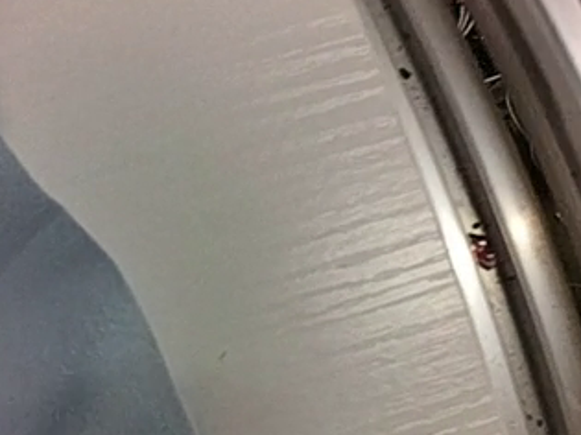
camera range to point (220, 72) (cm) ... 12.0
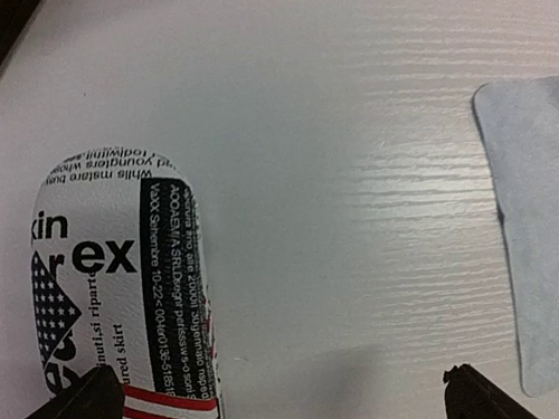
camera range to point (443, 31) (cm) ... 14.4
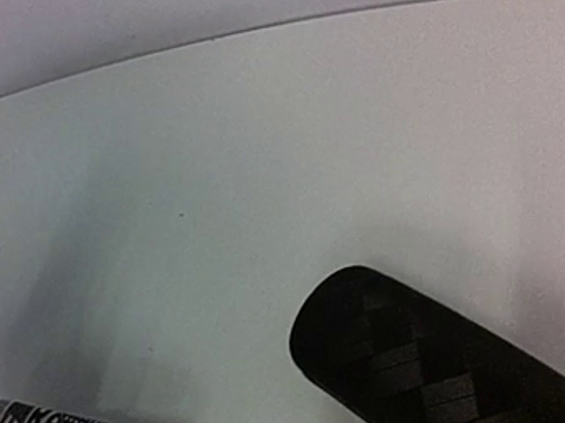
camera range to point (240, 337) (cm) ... 31.9
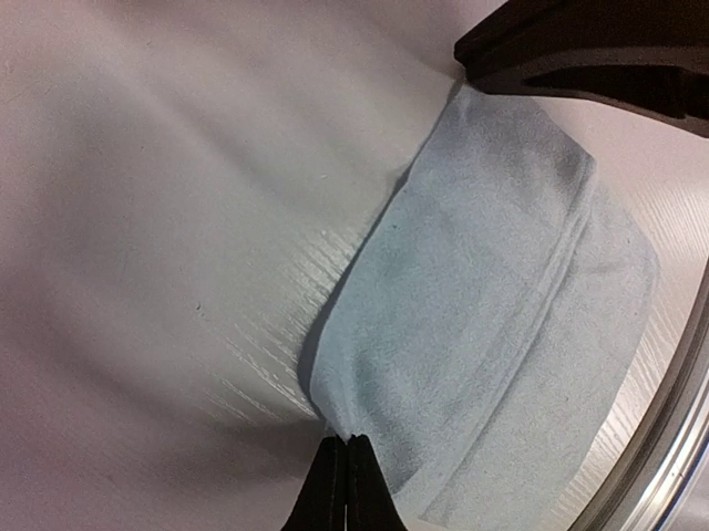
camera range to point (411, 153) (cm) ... 9.9
